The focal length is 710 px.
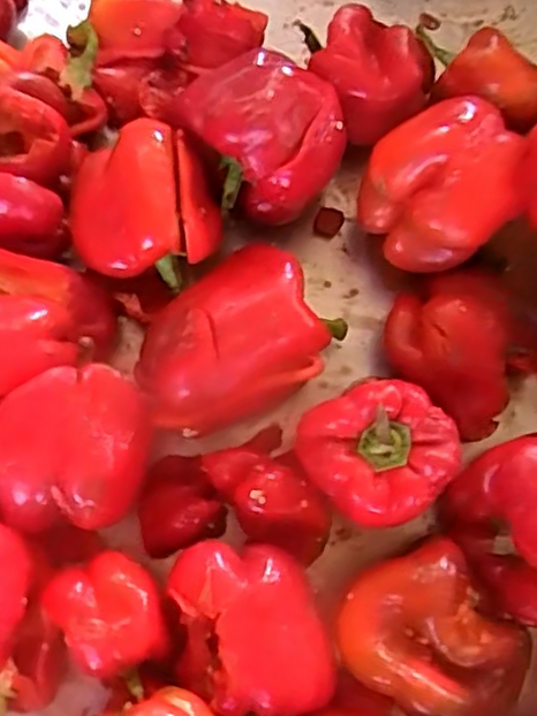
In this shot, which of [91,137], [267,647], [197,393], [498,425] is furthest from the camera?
[91,137]

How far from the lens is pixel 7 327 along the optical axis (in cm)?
43.1

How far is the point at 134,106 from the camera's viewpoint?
543 millimetres

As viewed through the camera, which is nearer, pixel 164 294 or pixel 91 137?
pixel 164 294

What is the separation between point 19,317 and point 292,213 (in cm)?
20.7

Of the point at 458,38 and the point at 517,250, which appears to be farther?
the point at 458,38

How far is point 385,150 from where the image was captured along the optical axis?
0.480m

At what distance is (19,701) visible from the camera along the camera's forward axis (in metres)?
0.441

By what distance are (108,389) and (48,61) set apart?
258 mm

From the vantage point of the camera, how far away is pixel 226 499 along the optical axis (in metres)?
0.455

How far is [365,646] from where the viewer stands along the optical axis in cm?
41.4

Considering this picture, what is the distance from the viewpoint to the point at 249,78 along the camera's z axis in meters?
0.484

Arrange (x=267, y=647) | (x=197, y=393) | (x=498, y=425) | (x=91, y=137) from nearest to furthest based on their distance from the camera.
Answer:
(x=267, y=647), (x=197, y=393), (x=498, y=425), (x=91, y=137)

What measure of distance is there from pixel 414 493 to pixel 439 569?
47mm

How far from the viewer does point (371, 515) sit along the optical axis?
0.431 meters

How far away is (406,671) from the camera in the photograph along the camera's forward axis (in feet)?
1.334

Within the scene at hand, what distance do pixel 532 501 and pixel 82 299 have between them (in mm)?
312

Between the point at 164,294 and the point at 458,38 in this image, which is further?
the point at 458,38

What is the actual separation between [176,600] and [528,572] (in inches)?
8.06

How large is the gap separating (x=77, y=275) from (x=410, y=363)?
237 millimetres

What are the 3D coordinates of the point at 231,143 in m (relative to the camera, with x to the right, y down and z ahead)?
(-0.025, -0.143, 0.476)

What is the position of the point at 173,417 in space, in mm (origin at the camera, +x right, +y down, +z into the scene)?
(-60, 37, 447)

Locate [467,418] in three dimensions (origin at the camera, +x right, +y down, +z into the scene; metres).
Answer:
(0.134, 0.041, 0.490)
